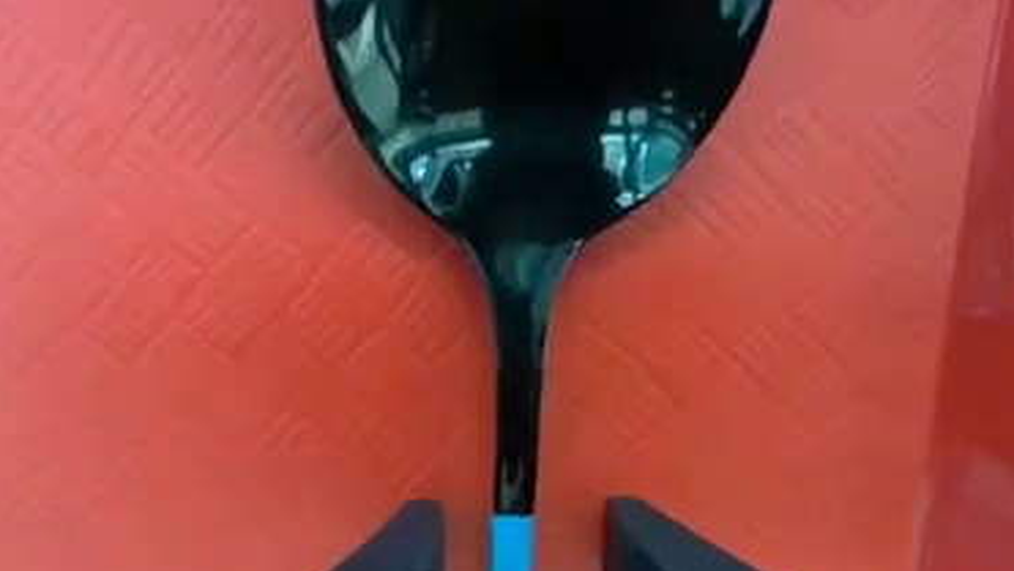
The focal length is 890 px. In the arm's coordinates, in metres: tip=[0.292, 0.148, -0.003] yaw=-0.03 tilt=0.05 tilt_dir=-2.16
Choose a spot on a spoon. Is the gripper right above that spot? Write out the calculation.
Spoon: pixel (545, 12)
Where the gripper would land: (529, 534)
Gap right in the image ≈ -0.001 m
Gap up in the image ≈ 0.059 m
Image right, in the arm's axes = (cos(yaw), sin(yaw)) = (cos(-0.03), sin(-0.03)) = (1.000, -0.030)
Image up, in the arm's axes = (-sin(yaw), cos(yaw)) = (0.030, 1.000)
Move = gap right * image right + gap up * image up = -0.001 * (1.000, -0.030) + 0.059 * (0.030, 1.000) = (0.001, 0.059) m
Target = tip + move = (0.292, 0.148) + (0.001, 0.059) = (0.293, 0.207) m
Length of the move = sqrt(0.001^2 + 0.059^2) = 0.059 m
Lined up (within 0.02 m)? 0.059 >= 0.02, so no
